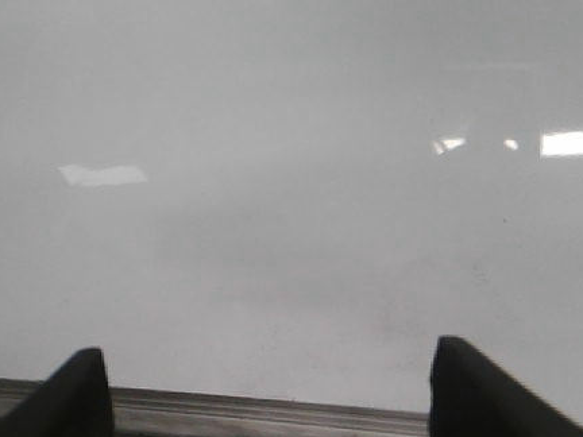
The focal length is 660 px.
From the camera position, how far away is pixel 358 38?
0.724 ft

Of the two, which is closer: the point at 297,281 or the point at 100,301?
the point at 297,281

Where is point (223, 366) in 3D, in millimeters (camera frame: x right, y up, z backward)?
(-27, -58, -259)

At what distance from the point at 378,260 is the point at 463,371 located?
0.131m

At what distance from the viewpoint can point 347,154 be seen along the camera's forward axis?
9.01 inches

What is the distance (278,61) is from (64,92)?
92 mm

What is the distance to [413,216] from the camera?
226 mm

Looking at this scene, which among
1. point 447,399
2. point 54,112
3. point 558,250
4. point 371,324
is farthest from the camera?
point 54,112

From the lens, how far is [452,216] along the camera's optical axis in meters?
0.221

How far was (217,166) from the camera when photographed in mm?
245

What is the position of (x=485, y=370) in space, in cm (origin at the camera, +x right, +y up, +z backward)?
(2.9, -2.3, -10.2)

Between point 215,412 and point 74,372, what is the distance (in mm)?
169

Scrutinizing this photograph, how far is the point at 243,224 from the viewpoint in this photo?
0.246 m

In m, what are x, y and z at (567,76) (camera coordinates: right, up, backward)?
(0.083, 0.043, -0.203)

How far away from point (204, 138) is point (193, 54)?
0.100ft

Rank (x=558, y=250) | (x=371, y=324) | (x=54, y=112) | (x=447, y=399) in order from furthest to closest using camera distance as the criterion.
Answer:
(x=54, y=112)
(x=371, y=324)
(x=558, y=250)
(x=447, y=399)

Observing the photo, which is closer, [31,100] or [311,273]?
[311,273]

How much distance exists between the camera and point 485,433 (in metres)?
0.094

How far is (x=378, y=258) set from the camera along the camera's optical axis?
0.761ft

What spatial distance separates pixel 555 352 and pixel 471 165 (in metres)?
0.067

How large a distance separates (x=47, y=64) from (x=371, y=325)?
6.41 inches

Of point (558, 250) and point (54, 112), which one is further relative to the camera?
point (54, 112)

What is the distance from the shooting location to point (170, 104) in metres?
0.247
